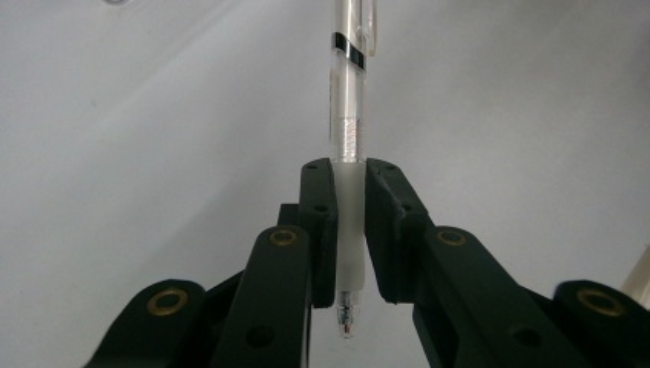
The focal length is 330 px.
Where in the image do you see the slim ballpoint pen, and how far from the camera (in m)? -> (x=350, y=115), 0.102 m
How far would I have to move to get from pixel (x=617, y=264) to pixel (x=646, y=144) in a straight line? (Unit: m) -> 0.077 m
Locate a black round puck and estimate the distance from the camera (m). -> This image doesn't seem to have a black round puck in it.
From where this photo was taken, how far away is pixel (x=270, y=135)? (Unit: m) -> 0.173 m
